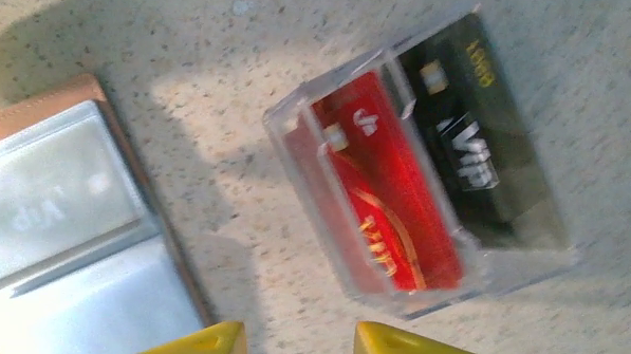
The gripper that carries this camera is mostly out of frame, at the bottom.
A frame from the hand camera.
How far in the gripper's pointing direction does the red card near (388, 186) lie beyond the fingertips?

Something like 3.2 in.

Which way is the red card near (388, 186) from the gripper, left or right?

I'd say right.

